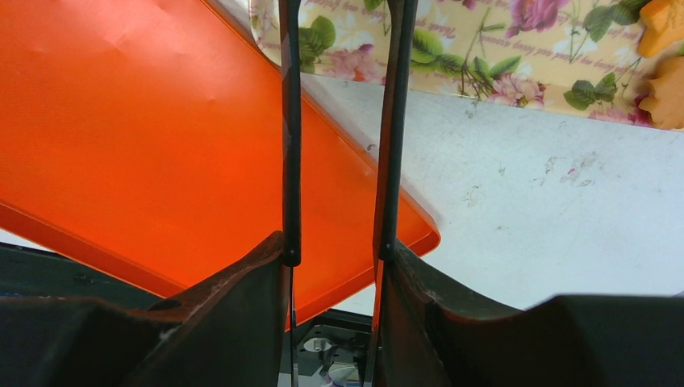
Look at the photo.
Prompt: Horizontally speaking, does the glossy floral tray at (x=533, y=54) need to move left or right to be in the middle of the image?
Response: left

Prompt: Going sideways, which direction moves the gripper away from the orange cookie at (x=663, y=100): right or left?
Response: left

